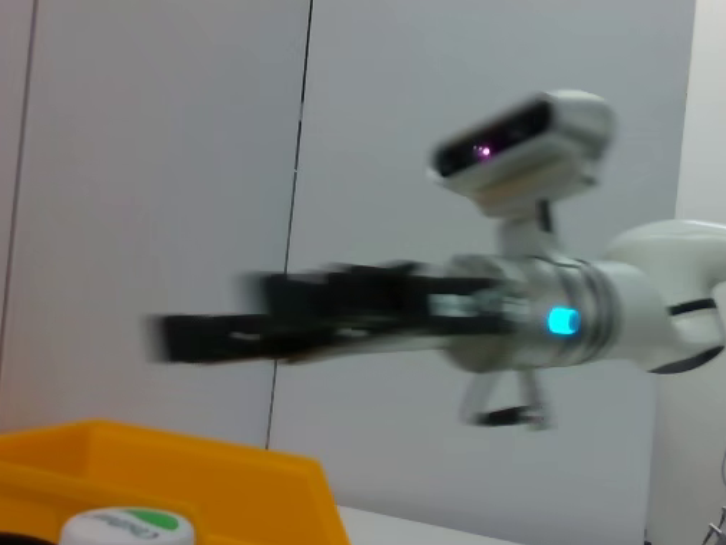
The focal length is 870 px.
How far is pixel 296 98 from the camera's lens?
94.3cm

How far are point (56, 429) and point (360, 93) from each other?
49.1cm

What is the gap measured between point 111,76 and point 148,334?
0.213 m

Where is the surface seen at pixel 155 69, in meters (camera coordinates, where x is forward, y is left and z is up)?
(0.705, 0.165, 0.162)

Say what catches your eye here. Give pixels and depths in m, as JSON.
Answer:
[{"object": "bottle cap", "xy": [124, 541], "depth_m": 0.205}, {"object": "yellow bin", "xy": [154, 474], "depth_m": 0.614}]

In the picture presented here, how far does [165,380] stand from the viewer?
77.1 cm

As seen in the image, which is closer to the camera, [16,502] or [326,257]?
[16,502]

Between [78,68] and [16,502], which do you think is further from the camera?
[78,68]

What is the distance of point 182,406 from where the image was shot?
2.632 feet

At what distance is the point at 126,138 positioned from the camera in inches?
26.81

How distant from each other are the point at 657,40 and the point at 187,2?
0.452 metres

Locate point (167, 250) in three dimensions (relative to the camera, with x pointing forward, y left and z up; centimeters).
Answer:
(74.7, 16.6, 1.9)

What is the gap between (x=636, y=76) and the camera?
0.863 metres

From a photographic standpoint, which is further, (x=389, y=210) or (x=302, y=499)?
(x=389, y=210)

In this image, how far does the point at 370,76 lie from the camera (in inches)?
36.86

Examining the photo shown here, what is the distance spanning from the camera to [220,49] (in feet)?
2.598

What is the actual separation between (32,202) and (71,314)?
0.302 ft

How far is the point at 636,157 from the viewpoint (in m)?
0.863
